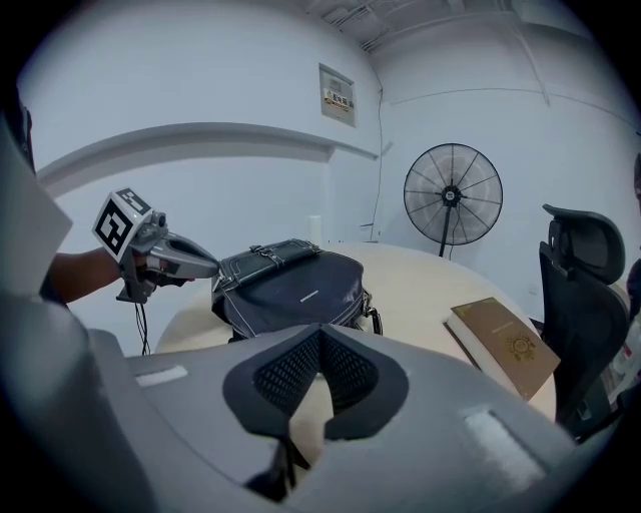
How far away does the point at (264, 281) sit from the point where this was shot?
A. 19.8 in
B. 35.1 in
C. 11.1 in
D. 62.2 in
C
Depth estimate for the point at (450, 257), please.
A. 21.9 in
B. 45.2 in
B
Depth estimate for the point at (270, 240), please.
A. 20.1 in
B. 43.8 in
B
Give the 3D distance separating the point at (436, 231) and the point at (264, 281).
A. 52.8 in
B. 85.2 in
A
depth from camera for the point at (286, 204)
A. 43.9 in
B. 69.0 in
A
